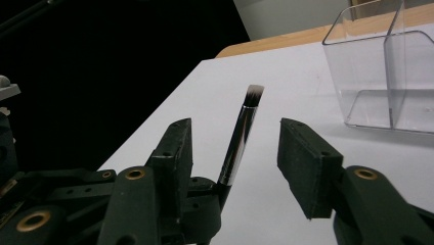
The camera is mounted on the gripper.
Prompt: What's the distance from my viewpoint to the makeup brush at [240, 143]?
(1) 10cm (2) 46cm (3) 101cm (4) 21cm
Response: 1

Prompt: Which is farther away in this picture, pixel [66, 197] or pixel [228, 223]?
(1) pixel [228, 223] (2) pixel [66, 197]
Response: 1

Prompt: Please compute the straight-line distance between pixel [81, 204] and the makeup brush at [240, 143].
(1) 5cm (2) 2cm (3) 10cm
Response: 3

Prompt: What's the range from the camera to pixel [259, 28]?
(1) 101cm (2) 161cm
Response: 2

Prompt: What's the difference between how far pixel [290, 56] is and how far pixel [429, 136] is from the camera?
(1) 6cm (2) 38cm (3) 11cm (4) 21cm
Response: 4

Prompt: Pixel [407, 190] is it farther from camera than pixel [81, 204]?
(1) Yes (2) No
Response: 1

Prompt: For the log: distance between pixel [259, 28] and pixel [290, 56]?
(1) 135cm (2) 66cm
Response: 1

